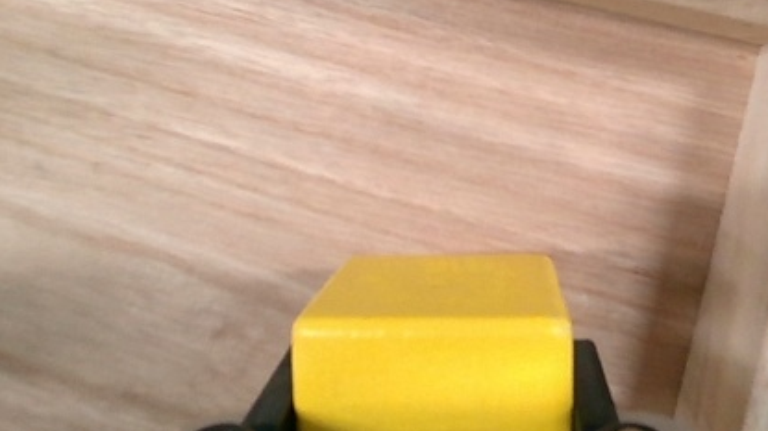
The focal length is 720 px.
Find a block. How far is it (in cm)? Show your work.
Location: (430, 361)
Edges: (298, 415), (570, 415)
Size in pixels = 570 - 298 = 272 px
Physical size ≈ 4.7 cm
Depth = focal length * physical size / size in pixels = 720 * 4.7 / 272 = 12.4 cm
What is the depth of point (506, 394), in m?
0.122
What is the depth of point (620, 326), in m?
0.217
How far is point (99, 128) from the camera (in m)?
0.216
